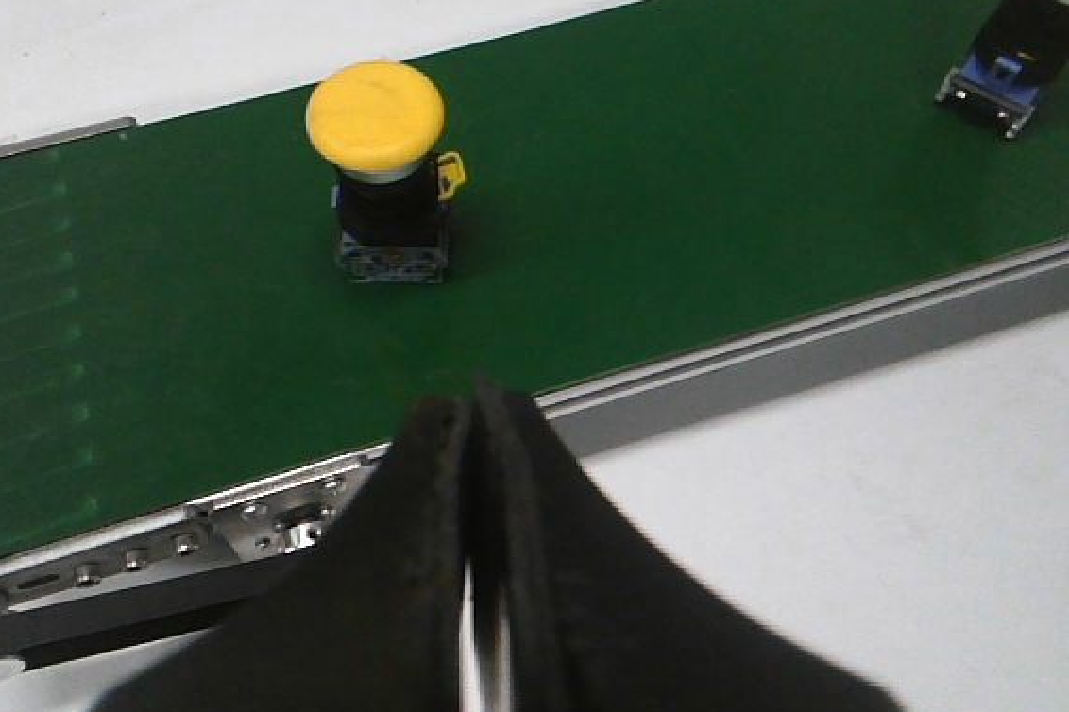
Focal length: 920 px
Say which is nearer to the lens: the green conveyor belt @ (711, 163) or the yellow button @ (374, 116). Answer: From the camera's viewpoint, the closer of the green conveyor belt @ (711, 163) and the yellow button @ (374, 116) is the yellow button.
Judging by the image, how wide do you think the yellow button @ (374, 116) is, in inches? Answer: The breadth of the yellow button @ (374, 116) is about 1.4 inches.
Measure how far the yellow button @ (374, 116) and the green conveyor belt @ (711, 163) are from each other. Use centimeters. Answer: Going straight from the yellow button @ (374, 116) to the green conveyor belt @ (711, 163) covers 14.4 centimeters.
